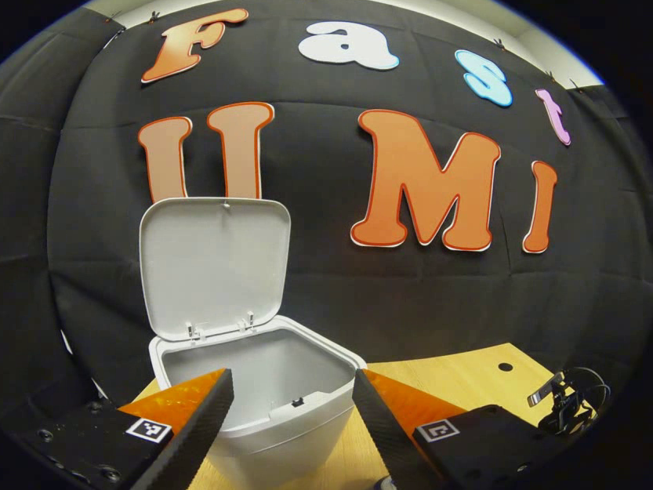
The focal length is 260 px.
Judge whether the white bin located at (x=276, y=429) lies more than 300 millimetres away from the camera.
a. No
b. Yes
a
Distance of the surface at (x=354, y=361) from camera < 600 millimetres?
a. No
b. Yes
b
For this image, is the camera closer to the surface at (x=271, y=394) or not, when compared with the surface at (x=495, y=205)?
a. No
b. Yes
b
